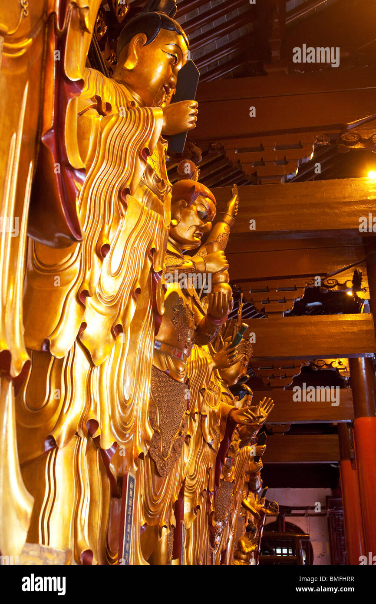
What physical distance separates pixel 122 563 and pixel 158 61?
64.8 inches

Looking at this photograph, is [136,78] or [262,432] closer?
[136,78]

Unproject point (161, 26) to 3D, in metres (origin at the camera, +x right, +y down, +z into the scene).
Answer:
(-0.09, -0.98, 2.15)

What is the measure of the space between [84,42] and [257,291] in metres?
4.94

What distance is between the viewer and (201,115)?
14.9 ft

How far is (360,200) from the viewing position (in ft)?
14.6

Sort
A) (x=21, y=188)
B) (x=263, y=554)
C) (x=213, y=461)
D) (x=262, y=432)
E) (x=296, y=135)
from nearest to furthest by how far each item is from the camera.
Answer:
(x=21, y=188), (x=213, y=461), (x=296, y=135), (x=262, y=432), (x=263, y=554)

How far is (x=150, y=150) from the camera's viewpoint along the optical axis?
183cm

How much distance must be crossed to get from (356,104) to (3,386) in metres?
4.04

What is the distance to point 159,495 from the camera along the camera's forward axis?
94.9 inches

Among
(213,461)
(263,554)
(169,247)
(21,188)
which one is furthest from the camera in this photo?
(263,554)

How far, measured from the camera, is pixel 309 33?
4906mm

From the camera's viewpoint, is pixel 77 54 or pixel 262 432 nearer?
pixel 77 54

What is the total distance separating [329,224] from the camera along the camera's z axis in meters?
4.39

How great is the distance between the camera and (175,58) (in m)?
2.17

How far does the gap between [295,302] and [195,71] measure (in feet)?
24.1

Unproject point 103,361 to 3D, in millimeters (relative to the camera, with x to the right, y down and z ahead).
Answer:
(-239, 169, 1719)

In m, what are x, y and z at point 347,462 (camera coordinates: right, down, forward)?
(2.41, 2.41, 9.17)

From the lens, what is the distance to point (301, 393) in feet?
25.8

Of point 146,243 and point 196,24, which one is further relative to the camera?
point 196,24

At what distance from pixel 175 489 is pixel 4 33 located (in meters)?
2.02

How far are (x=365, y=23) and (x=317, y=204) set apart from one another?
1653 millimetres

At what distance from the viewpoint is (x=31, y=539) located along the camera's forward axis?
1.36 m
